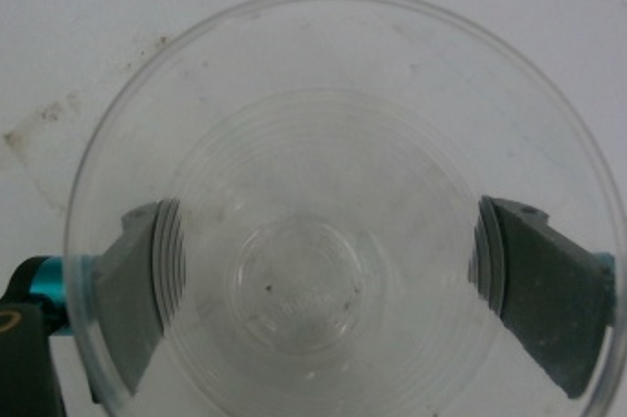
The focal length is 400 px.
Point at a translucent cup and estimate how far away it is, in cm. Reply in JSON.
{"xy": [330, 120], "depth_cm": 15.8}
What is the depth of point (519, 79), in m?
0.167
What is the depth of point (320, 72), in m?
0.164
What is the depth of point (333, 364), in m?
0.133
